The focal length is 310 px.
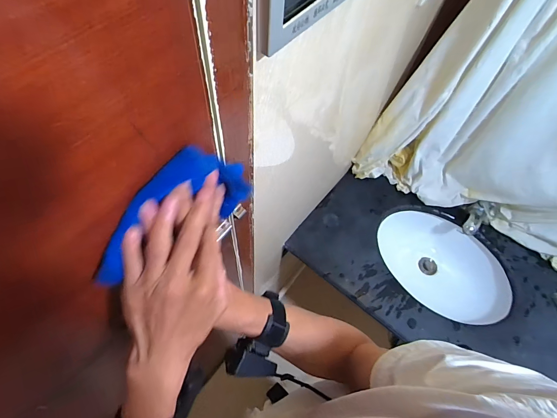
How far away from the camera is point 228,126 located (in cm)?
31.4

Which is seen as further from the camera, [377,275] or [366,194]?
[366,194]

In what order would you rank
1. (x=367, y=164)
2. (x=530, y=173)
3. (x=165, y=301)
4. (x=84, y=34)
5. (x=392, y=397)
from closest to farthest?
(x=84, y=34) < (x=165, y=301) < (x=392, y=397) < (x=530, y=173) < (x=367, y=164)

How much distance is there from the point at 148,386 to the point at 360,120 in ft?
2.897

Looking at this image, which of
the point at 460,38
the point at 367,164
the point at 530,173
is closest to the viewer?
the point at 460,38

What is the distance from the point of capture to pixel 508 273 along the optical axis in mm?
1032

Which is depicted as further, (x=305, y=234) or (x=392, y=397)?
(x=305, y=234)

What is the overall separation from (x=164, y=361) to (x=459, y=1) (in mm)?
851

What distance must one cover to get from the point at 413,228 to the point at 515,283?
333mm

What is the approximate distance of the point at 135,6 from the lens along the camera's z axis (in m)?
0.165

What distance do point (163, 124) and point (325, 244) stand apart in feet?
2.604

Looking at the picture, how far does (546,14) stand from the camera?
0.595 metres

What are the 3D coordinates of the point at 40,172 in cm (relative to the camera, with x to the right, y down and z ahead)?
(-14.2, -2.2, 18.0)

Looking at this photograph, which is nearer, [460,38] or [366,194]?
[460,38]

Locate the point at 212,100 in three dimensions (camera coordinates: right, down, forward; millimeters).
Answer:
(-57, -93, 264)

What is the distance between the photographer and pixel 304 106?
3.969 feet

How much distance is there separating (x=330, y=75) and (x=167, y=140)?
3.070ft

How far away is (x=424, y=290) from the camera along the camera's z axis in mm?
1201

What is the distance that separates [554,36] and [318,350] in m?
0.723

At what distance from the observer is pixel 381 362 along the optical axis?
0.382 m

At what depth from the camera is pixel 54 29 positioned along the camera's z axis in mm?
139

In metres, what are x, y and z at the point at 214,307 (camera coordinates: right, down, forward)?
(-0.066, 0.099, 0.312)

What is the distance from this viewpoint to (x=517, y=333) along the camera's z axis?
33.67 inches
